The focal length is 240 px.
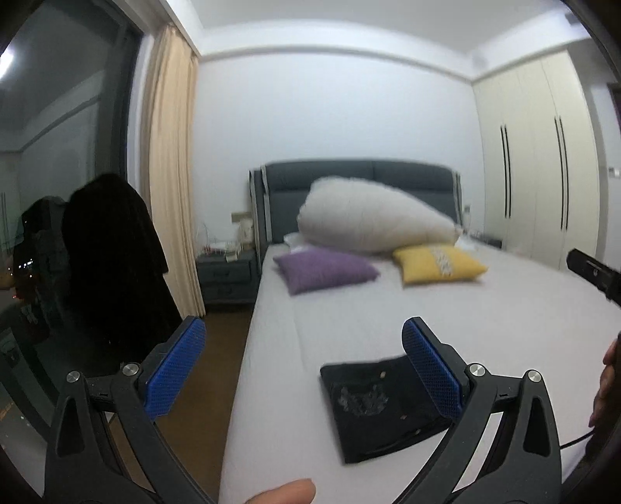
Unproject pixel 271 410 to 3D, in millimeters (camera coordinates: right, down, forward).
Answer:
(-81, 373, 479)

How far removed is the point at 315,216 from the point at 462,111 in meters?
2.806

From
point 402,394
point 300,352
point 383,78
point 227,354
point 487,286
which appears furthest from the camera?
point 383,78

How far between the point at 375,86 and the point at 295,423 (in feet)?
10.585

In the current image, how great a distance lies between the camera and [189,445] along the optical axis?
0.839 metres

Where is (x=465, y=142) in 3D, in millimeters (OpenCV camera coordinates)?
(2227, -1535, 2581)

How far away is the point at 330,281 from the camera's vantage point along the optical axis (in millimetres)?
1268

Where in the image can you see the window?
(59, 154)

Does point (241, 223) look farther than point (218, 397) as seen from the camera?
Yes

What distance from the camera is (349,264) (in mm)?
1331

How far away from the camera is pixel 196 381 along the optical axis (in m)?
1.365

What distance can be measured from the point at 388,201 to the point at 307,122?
1.441 metres

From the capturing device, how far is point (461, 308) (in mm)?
877

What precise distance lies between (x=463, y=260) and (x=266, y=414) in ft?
4.225

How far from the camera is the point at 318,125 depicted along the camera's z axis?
2.495 meters

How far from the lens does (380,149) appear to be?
2584 mm

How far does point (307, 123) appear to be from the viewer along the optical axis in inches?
97.88

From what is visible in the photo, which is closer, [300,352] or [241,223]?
[300,352]
